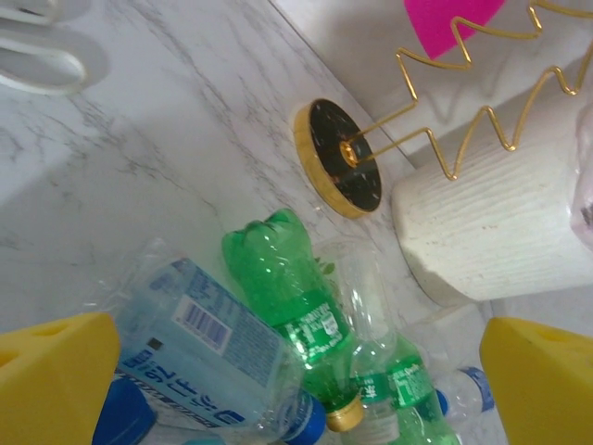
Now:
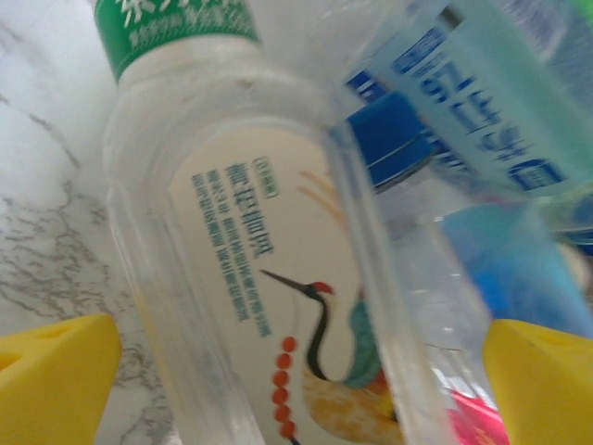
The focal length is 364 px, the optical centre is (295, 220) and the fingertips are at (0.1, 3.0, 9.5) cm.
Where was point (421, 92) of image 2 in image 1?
[146, 376]
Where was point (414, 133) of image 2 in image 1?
[138, 414]
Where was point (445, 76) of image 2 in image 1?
[158, 371]
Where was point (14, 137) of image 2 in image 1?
out of view
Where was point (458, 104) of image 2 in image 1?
[170, 384]
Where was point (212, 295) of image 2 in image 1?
out of view
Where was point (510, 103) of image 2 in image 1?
[199, 383]
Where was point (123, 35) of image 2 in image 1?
out of view
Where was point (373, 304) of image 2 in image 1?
out of view
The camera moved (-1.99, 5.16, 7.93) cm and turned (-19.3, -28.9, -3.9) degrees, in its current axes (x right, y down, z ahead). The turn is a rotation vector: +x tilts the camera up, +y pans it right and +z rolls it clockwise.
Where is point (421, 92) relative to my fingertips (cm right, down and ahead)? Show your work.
Match in image 1: (146, 376)
Lens distortion: small
Corrected for the turn = (146, 376) rotated by (19.3, 28.9, 3.9) degrees = (338, 234)
Disparity in y = 234 - 92 = 142 px
Pixels from centre = 234 - 220 = 14 px
Depth = (focal length * move down - pixels from centre * move ahead) / disparity = (364 * 5.16 - 14 * 7.93) / 142 = (1878.24 - 111.02) / 142 = 1767.22 / 142 = 12.4 cm
Right of the camera = (x - centre x) * depth / focal length = (421 - 295) * 12.4 / 364 = 4.3 cm
Down from the camera = (y - centre y) * depth / focal length = (92 - 220) * 12.4 / 364 = -4.4 cm
Offset = (right, down, depth) - fingertips = (4.3, -4.4, 12.4) - (0.1, 3.0, 9.5) = (4.2, -7.4, 2.9) cm
Between the fingers? no
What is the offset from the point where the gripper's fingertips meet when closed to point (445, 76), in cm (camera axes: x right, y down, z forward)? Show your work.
Match in image 1: (158, 371)
Lens distortion: small
Corrected for the turn = (158, 371) rotated by (19.3, 28.9, 3.9) degrees = (347, 232)
Disparity in y = 232 - 76 = 156 px
Pixels from centre = 232 - 220 = 12 px
Depth = (focal length * move down - pixels from centre * move ahead) / disparity = (364 * 5.16 - 12 * 7.93) / 156 = (1878.24 - 95.16) / 156 = 1783.08 / 156 = 11.4 cm
Right of the camera = (x - centre x) * depth / focal length = (445 - 295) * 11.4 / 364 = 4.7 cm
Down from the camera = (y - centre y) * depth / focal length = (76 - 220) * 11.4 / 364 = -4.5 cm
Offset = (right, down, depth) - fingertips = (4.7, -4.5, 11.4) - (0.1, 3.0, 9.5) = (4.6, -7.5, 1.9) cm
Between the fingers? no
